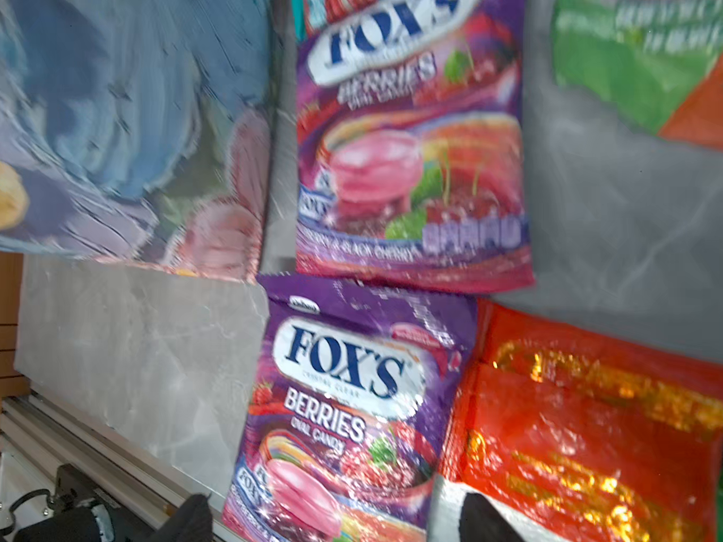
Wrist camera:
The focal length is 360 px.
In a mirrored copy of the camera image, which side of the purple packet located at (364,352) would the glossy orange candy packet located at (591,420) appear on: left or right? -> Left.
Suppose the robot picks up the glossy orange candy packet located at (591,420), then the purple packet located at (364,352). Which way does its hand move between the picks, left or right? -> Left.
